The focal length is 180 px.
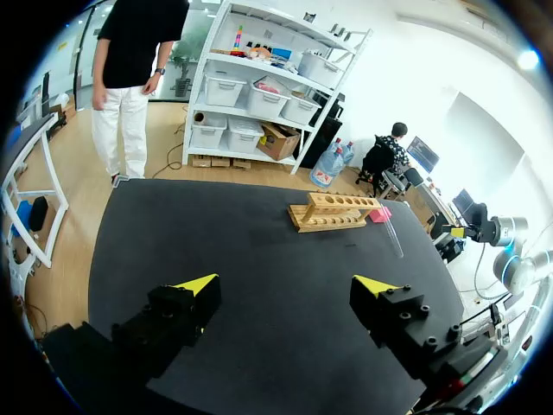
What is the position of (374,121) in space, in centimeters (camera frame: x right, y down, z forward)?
(131.2, -131.4, 220.5)

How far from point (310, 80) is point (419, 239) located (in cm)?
136.2

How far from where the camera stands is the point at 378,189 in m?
2.49

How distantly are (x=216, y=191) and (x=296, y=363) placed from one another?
0.36m

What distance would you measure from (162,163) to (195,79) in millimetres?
822

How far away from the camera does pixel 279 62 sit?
1.15 m

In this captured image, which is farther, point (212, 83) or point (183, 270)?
point (212, 83)

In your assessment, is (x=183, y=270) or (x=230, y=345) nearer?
(x=230, y=345)

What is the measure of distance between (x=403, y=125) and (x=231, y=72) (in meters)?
2.05

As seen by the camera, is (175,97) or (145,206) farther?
(175,97)

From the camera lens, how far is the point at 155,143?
148.7 centimetres

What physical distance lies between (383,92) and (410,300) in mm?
2717

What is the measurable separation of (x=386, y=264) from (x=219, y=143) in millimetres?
1605

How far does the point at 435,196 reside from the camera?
5.655ft

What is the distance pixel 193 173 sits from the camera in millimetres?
1443

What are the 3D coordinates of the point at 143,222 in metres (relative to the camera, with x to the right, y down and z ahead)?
(-0.248, 0.020, 0.247)

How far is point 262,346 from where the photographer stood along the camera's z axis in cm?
20.7

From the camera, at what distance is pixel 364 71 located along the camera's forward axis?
1561 mm

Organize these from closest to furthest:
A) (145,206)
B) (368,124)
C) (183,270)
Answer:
(183,270)
(145,206)
(368,124)

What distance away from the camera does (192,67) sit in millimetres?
2005

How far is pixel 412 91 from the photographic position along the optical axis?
69.59 inches

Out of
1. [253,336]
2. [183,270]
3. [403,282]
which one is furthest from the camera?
[403,282]

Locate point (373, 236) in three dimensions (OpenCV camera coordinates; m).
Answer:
(0.268, 0.077, 0.502)
